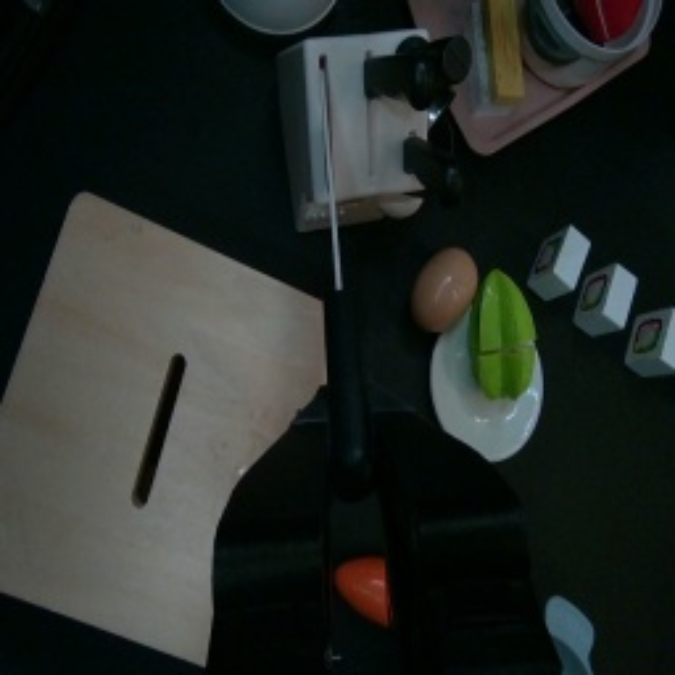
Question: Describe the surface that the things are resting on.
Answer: A dark, plain tabletop

Question: Estimate the distance that separates point (98, 104) and the egg at pixel (446, 286). In millimeters, please. Tell me briefly.
Answer: They're about 298 mm apart.

Question: Say the depth of the egg at pixel (446, 286). In millimeters, please. Tell me briefly.
Answer: The egg at pixel (446, 286) sits about 314 mm away.

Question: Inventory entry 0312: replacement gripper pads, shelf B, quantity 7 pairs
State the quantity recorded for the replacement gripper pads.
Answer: The recorded quantity is 7 pairs.

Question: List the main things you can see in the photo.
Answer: Knife, knife block, wooden board, egg, green sliced item, white dish, small white boxes, pink tray

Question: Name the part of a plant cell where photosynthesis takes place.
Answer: Photosynthesis takes place in the chloroplasts.

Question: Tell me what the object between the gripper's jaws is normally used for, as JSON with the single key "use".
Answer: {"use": "cutting food"}

